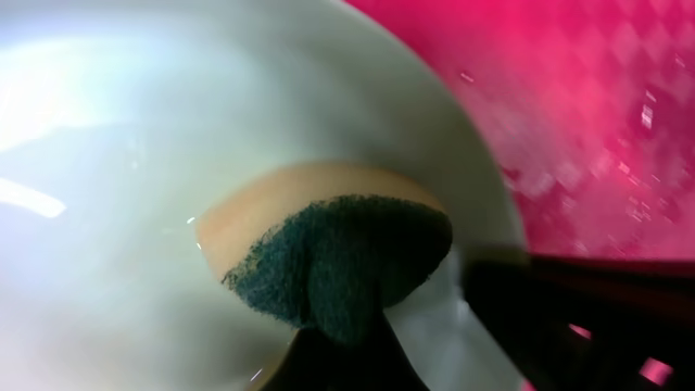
will need to grip the sponge near (339, 228), how wide is it

Approximately 5.0 centimeters.

How far does the sponge near (339, 228) lie from the point of view of this shot?

Close to 7.6 centimeters.

